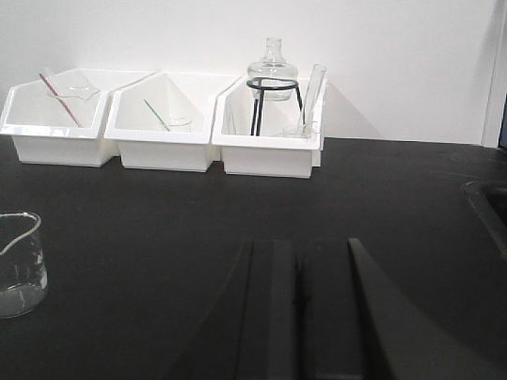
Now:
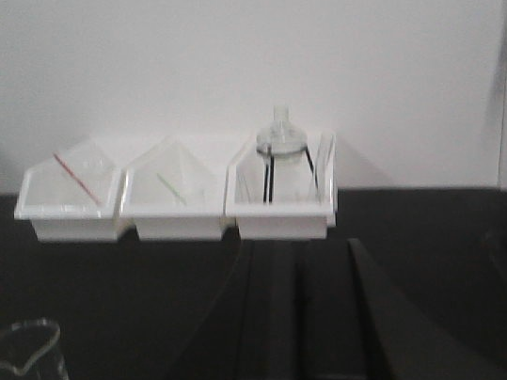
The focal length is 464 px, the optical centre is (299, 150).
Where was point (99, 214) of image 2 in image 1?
[82, 137]
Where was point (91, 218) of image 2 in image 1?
[75, 139]
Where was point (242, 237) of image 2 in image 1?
[227, 171]
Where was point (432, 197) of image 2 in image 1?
[417, 147]
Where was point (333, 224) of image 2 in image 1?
[318, 164]
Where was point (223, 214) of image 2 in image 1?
[209, 143]
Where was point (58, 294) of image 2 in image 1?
[39, 206]
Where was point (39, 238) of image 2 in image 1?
[21, 159]
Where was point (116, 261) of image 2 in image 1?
[98, 180]
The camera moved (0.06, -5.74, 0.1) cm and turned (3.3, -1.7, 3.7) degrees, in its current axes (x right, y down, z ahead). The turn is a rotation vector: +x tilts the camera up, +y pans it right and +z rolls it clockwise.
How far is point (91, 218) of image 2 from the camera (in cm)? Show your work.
In image 1: (75, 139)
Lens distortion: small
Without the rotation = (75, 139) rotated by (-3.3, 1.7, -3.7) degrees = (92, 180)
Parallax in y = 180 - 218 = -38 px
Pixels from centre = 180 - 150 = 30 px
Depth = (focal length × move down - pixels from centre × move ahead) / parallax = (464 × (-5.74) - 30 × 0.1) / (-38) = (-2663.36 - 3) / (-38) = -2666.36 / (-38) = 70.2 cm
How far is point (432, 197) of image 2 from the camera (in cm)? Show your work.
In image 1: (417, 147)
Lens distortion: small
Without the rotation = (417, 147) rotated by (-3.3, 1.7, -3.7) degrees = (432, 166)
Parallax in y = 166 - 197 = -31 px
Pixels from centre = 166 - 150 = 16 px
Depth = (focal length × move down - pixels from centre × move ahead) / parallax = (464 × (-5.74) - 16 × 0.1) / (-31) = (-2663.36 - 1.6) / (-31) = -2664.96 / (-31) = 86.0 cm
